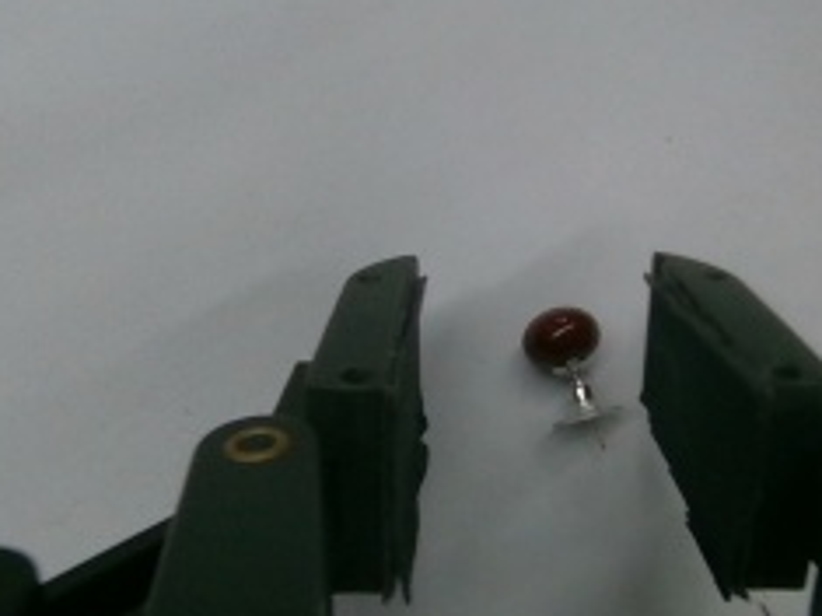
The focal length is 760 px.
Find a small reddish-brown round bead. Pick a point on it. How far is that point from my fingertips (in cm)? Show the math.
Where the fingertips would meet: at (523, 320), depth ~ 11.2 cm
Small reddish-brown round bead: at (561, 337), depth ~ 11.1 cm
Forward = object depth - fingertip depth = 11.1 - 11.2 = -0.1 cm
Right of the fingertips ~ 0.5 cm
Down from the fingertips ~ 0.3 cm
Distance = sqrt(forward**2 + right**2 + down**2) = sqrt((-0.1)**2 + 0.5**2 + 0.3**2) = 0.6 cm
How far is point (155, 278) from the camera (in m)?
0.12
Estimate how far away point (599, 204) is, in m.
0.13
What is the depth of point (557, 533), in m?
0.11
